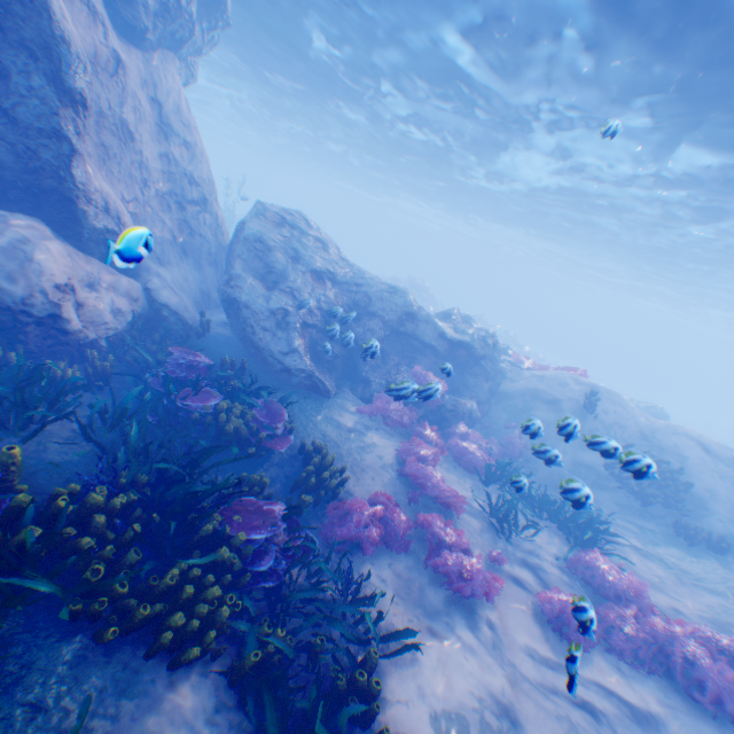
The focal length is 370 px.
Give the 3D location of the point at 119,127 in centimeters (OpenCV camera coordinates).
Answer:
(-645, -624, 957)

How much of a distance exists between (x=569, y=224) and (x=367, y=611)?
32923 mm

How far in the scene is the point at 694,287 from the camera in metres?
34.7

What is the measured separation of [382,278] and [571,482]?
1210 inches

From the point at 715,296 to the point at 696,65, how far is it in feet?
115

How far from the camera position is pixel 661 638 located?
6.88 meters

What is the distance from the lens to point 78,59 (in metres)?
6.72

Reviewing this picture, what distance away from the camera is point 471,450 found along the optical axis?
1163 cm

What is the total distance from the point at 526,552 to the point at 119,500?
8.57 m

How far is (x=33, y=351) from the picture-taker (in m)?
7.16

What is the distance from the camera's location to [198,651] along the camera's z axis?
3943 millimetres

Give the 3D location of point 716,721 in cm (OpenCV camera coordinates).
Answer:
(560, 569, 588)

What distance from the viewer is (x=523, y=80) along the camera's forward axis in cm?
1352

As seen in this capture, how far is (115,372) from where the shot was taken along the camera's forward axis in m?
8.45

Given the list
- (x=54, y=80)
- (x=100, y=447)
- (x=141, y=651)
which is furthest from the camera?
(x=54, y=80)

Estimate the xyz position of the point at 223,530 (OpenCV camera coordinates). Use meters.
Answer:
(-1.97, 2.24, 5.02)

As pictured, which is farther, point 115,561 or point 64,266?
point 64,266

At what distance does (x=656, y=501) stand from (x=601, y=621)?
292 inches

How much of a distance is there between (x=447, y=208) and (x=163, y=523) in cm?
4315

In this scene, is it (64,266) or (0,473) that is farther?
(64,266)

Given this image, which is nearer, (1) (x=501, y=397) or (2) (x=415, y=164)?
(1) (x=501, y=397)

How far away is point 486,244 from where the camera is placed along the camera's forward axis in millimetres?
57938

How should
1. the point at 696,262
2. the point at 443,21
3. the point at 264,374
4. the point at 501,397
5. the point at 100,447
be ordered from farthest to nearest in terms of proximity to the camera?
the point at 696,262
the point at 501,397
the point at 443,21
the point at 264,374
the point at 100,447
